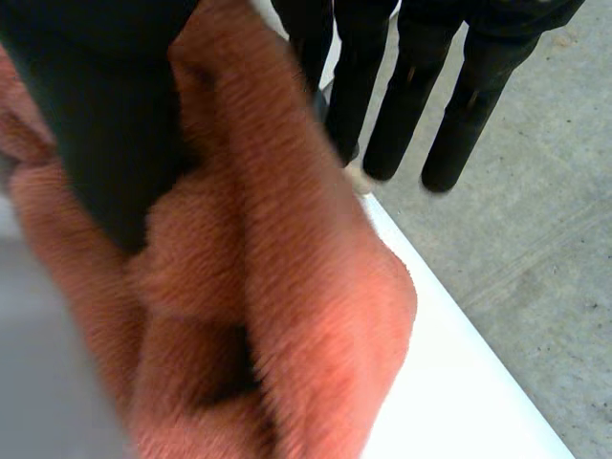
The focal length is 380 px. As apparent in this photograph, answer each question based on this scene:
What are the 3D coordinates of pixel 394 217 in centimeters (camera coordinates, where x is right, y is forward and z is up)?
(17.6, 72.6, 1.7)

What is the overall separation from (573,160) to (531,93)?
0.14 m

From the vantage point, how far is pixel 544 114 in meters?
0.61

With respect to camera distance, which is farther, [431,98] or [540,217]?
[431,98]

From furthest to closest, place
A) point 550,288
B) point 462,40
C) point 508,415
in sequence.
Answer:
point 462,40
point 550,288
point 508,415

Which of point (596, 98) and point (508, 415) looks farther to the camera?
point (596, 98)

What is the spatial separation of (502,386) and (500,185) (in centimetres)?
33.1

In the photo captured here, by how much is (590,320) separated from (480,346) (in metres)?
0.16

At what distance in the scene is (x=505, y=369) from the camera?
21.91 inches

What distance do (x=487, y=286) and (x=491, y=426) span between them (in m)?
0.33

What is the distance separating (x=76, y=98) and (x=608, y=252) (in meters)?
0.67

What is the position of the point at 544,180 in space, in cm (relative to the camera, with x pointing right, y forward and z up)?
(38.5, 59.5, 7.4)

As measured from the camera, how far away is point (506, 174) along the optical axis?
2.064ft

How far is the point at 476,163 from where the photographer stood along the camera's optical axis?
66.2 centimetres

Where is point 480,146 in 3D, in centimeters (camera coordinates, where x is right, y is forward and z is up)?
(31.5, 66.3, 14.1)

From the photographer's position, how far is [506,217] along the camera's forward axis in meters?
0.61

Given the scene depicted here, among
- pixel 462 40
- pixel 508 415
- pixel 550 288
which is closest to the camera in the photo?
pixel 508 415

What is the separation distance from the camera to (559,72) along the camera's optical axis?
61.5 centimetres

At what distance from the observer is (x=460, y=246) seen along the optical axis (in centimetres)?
64.7

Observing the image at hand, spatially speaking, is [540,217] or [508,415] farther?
[540,217]

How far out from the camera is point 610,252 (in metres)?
0.53

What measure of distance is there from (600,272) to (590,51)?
354 millimetres

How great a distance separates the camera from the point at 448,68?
728 millimetres
